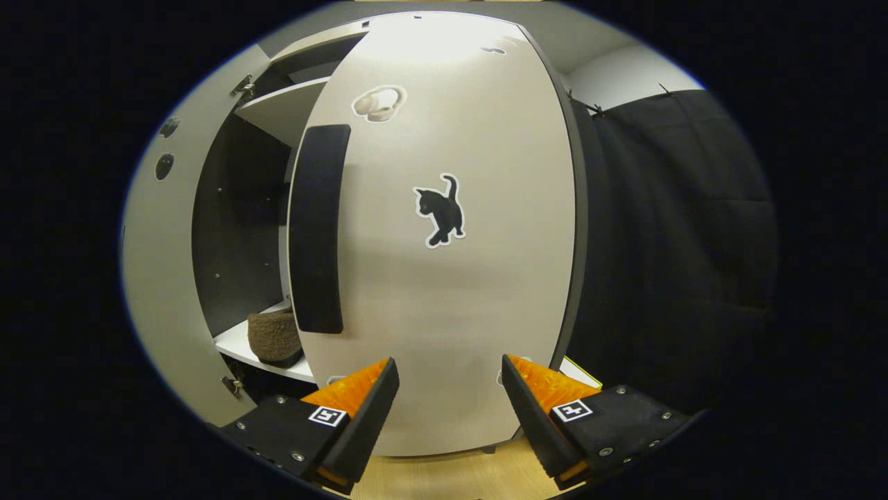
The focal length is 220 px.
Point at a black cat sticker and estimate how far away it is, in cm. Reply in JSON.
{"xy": [439, 207], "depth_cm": 16.1}
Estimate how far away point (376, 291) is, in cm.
16.2
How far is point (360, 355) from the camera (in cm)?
16.8
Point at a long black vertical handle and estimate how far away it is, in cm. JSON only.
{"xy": [316, 185], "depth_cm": 10.8}
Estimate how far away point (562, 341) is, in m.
0.210
